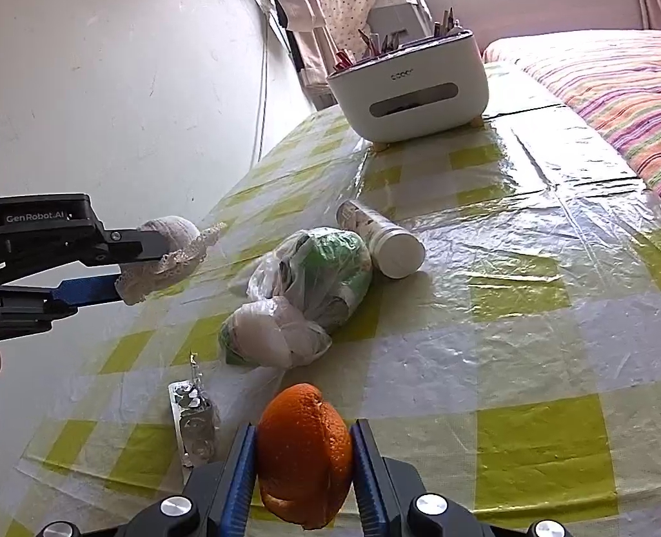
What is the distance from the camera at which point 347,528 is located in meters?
0.13

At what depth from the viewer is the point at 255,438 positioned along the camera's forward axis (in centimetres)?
10.6

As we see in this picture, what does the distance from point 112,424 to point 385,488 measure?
0.27m

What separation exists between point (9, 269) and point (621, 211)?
37.3 centimetres

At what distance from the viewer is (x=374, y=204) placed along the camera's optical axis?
38.1 centimetres

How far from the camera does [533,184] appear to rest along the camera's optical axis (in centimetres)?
30.0

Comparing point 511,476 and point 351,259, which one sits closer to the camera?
point 511,476

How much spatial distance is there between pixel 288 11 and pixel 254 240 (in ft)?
4.68

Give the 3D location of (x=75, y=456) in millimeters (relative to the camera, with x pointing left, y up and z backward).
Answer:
(203, -143, -241)

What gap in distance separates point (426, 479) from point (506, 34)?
2791 millimetres

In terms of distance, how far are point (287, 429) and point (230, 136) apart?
1110mm

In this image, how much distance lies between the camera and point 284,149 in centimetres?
79.0

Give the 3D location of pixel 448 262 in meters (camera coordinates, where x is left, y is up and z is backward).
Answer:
(-0.079, 0.005, -0.259)

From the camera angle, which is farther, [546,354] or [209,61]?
[209,61]

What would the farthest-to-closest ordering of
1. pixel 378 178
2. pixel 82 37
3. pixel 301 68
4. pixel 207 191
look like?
pixel 301 68
pixel 207 191
pixel 82 37
pixel 378 178

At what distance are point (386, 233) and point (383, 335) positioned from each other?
6.9 cm

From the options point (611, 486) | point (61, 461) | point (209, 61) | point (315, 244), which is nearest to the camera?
point (611, 486)

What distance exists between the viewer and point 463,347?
19.3 cm

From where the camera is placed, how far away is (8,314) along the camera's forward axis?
17.7 cm

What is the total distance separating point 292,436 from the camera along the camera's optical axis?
10.1 centimetres

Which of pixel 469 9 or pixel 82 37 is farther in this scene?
pixel 469 9

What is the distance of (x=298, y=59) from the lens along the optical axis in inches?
62.87

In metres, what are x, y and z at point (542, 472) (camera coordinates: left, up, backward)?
(-0.084, -0.074, -0.122)
